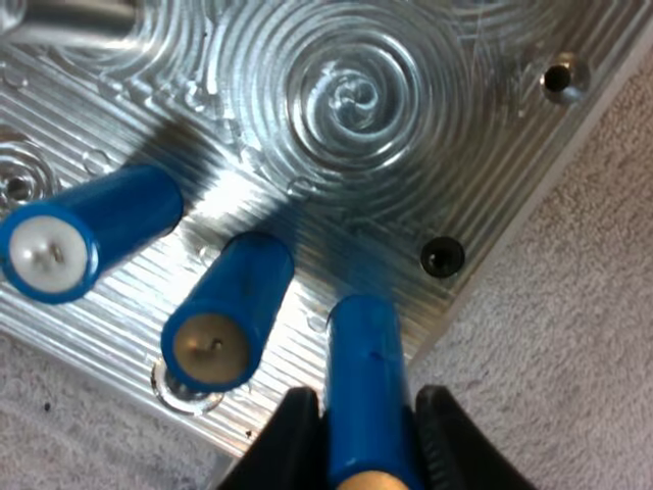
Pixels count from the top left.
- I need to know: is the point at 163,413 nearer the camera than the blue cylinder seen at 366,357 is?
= No.
